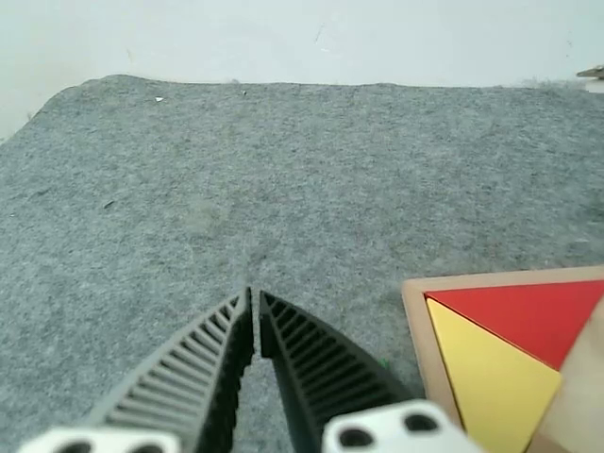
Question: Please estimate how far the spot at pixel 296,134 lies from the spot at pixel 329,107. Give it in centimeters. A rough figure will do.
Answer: 6 cm

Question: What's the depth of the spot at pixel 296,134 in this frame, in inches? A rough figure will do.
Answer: 15 in

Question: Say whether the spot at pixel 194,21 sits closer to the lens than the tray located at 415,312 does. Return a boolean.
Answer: False

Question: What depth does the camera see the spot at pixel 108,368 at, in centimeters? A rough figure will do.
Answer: 23 cm

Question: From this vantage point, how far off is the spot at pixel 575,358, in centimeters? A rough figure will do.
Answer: 20 cm

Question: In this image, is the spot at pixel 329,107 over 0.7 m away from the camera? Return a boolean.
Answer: False

